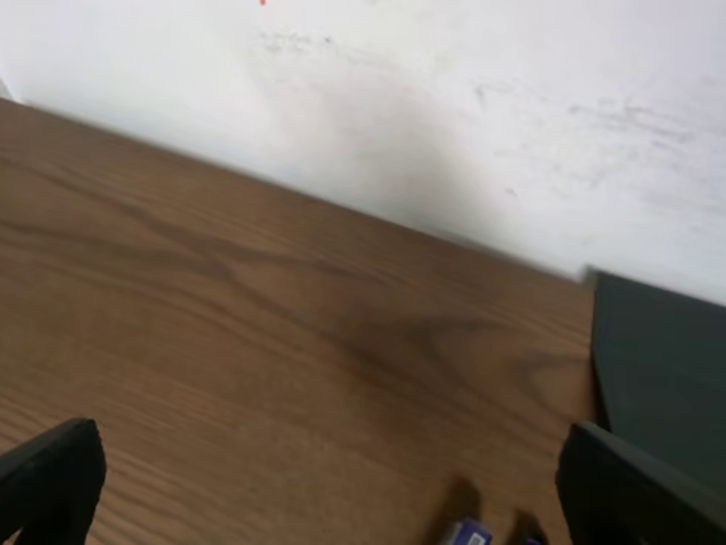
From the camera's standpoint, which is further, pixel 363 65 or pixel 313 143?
pixel 313 143

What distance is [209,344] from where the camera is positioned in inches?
15.67

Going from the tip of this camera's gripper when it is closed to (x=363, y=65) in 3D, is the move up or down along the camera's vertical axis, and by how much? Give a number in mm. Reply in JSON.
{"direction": "up", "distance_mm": 197}

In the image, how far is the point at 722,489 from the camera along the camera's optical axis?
0.369 m

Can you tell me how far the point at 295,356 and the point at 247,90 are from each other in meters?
0.246

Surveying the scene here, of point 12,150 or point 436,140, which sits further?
point 12,150

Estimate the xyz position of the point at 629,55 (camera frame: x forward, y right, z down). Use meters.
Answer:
(0.324, 0.170, -0.139)

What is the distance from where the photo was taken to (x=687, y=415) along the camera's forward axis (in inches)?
15.50

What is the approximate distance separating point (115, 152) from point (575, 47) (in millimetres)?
429

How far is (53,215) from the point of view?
1.470ft

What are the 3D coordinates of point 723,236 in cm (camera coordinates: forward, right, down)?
(41.3, 28.9, -2.9)

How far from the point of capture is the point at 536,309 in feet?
1.449

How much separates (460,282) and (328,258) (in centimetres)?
12.1

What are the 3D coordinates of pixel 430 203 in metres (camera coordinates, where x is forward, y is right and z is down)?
(0.485, 0.065, -0.067)

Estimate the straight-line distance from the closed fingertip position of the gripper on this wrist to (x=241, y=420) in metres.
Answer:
0.299

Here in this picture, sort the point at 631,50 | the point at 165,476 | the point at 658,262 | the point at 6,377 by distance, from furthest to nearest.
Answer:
the point at 658,262
the point at 6,377
the point at 165,476
the point at 631,50

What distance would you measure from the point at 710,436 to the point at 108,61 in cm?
61.9

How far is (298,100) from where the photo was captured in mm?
435

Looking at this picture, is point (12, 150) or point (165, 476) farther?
point (12, 150)

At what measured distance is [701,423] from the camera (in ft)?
1.283

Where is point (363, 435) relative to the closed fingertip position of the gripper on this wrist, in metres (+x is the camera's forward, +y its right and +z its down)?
(0.278, 0.008, 0.089)

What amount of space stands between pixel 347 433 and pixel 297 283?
13.6 centimetres

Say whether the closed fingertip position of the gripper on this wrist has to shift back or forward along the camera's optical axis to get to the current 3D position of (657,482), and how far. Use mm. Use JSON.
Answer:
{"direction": "back", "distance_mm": 23}

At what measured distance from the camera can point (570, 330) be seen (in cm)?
43.4

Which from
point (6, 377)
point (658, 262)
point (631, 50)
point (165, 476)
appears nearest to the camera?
point (631, 50)

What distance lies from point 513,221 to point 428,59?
17.6 cm

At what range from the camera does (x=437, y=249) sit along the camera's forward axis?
466 mm
